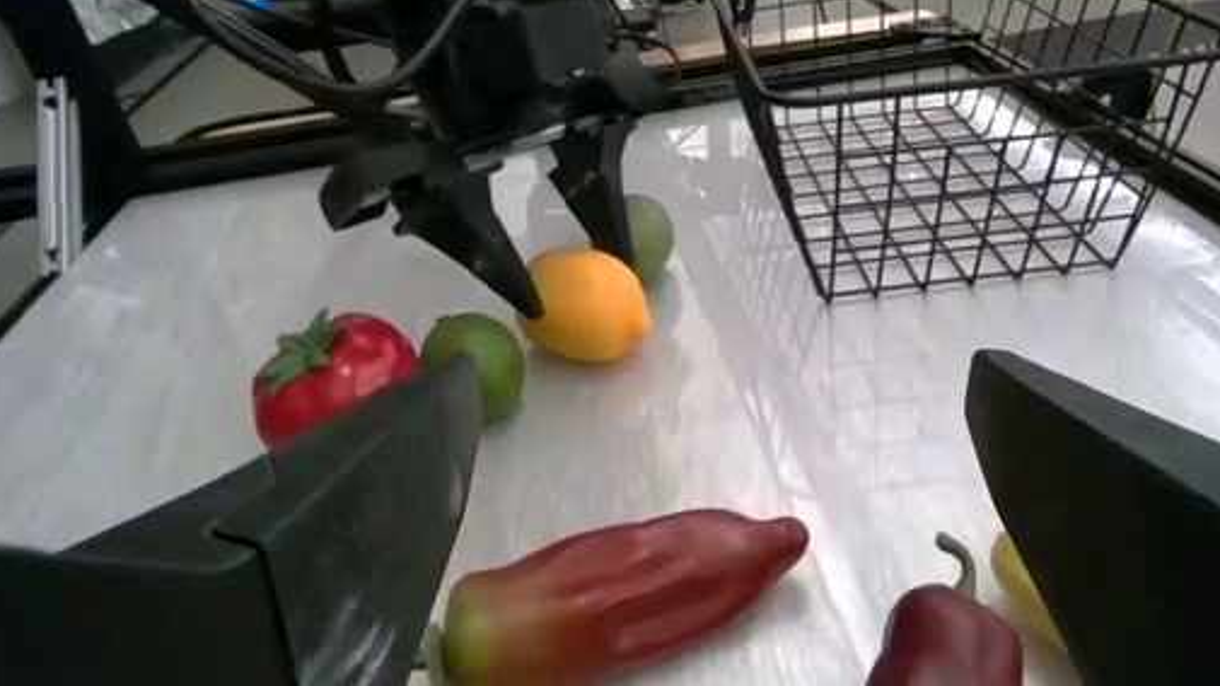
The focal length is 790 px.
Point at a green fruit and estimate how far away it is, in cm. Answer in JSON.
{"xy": [467, 334], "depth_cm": 35.6}
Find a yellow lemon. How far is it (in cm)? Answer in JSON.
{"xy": [590, 327], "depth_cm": 37.5}
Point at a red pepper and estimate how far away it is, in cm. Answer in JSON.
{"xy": [576, 614], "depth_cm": 24.1}
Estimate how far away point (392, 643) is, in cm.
8.1
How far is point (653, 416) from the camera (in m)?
0.357
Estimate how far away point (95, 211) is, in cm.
59.5
